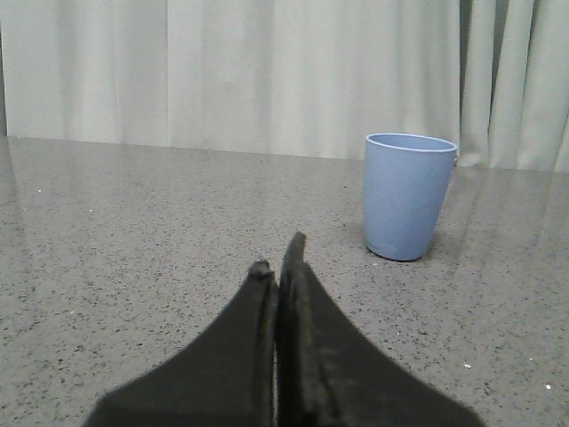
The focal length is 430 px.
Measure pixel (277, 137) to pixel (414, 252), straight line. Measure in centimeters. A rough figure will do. ~44 cm
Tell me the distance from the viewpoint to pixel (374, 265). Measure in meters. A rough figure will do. Estimated at 0.39 m.
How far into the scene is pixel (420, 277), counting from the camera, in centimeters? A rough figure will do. Depth: 37 cm.
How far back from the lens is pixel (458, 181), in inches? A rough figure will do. Roughly 27 in.
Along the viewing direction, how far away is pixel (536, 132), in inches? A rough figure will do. Maybe 31 in.
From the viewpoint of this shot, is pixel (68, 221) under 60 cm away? yep
